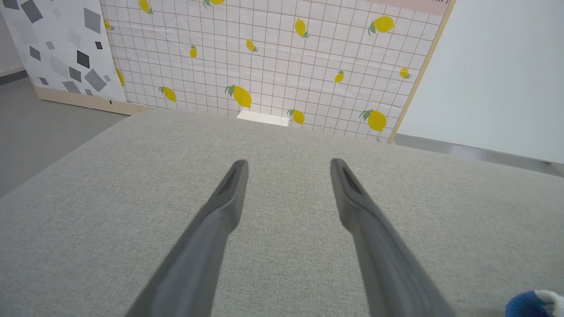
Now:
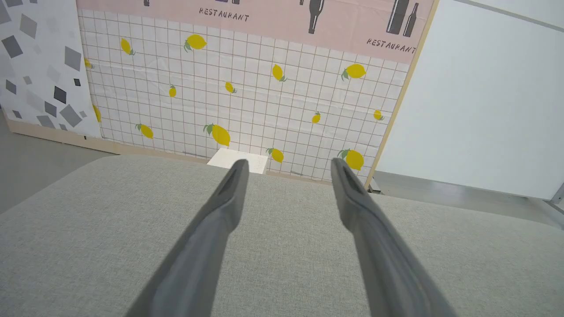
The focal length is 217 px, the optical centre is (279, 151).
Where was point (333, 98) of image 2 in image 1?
[358, 55]
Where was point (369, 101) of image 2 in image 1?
[396, 57]
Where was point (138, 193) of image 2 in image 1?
[183, 140]
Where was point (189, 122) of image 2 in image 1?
[210, 83]
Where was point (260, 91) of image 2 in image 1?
[281, 49]
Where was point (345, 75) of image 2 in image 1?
[372, 29]
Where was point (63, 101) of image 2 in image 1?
[87, 66]
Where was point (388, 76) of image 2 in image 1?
[419, 30]
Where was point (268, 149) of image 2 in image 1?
[289, 111]
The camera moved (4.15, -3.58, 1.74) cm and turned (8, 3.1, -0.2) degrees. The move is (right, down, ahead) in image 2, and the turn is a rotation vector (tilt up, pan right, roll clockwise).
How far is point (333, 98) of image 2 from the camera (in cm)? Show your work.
Same point in image 1: (358, 55)
Lens distortion: small
Corrected for the turn = (358, 55) rotated by (-8, -3.1, 0.2) degrees = (342, 91)
Disparity in x = 342 - 333 = 9 px, too small to triangulate
Depth ≈ 82.8 cm
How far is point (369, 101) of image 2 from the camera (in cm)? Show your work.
Same point in image 1: (396, 57)
Lens distortion: small
Corrected for the turn = (396, 57) rotated by (-8, -3.1, 0.2) degrees = (376, 93)
Disparity in y = 93 - 101 = -8 px, too small to triangulate
Depth ≈ 81.9 cm
